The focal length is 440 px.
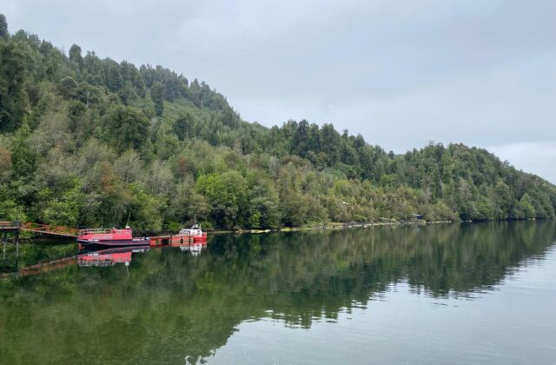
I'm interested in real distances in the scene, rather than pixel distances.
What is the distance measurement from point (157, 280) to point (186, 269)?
280 inches

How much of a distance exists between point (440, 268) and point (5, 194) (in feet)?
202

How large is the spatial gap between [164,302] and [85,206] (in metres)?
45.0

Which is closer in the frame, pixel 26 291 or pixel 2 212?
pixel 26 291

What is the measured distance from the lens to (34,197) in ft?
224

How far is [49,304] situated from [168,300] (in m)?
8.08

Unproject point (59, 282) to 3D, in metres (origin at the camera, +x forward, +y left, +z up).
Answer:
(39.12, 19.30, -8.79)

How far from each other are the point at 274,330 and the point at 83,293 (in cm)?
1708

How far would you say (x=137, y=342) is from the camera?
76.2ft

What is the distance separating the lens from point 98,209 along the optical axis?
76.4 meters

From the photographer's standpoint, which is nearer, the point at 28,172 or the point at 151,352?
the point at 151,352

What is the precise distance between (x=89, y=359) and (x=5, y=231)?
148 ft

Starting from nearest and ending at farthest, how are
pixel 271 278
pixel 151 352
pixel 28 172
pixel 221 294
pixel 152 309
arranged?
pixel 151 352, pixel 152 309, pixel 221 294, pixel 271 278, pixel 28 172

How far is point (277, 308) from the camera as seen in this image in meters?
31.8

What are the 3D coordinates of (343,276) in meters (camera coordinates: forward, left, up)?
(45.72, -6.77, -9.73)

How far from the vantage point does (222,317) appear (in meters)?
29.1

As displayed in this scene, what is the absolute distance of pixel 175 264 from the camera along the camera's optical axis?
5225cm

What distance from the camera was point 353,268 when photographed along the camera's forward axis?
2020 inches

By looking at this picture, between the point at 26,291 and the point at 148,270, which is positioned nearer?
the point at 26,291

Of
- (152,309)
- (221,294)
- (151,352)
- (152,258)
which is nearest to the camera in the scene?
(151,352)

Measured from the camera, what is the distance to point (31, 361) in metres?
20.2

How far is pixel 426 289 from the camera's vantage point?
133 feet

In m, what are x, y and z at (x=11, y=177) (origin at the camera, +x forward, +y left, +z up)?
(68.06, 40.91, 0.73)
